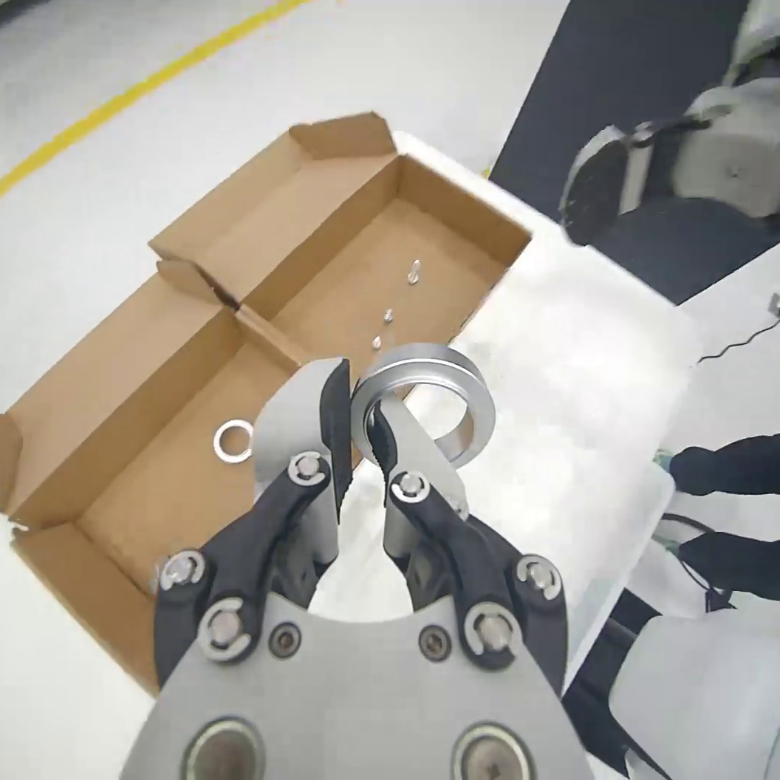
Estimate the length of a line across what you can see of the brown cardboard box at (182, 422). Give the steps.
Physical size ≈ 65.1 cm
Endpoints: (46, 584), (407, 157)
Size in the image = √((407 - 46)² + (584 - 157)²) = 559 px
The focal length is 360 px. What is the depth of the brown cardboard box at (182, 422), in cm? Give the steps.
Distance from the camera = focal length · physical size / size in the image = 360 · 65.1 / 559 = 41.9 cm
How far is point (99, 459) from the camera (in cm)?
37.7
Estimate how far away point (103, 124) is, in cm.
143.1
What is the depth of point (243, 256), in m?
0.465
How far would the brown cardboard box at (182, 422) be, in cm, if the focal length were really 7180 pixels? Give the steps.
Distance from the camera = focal length · physical size / size in the image = 7180 · 65.1 / 559 = 836.2 cm
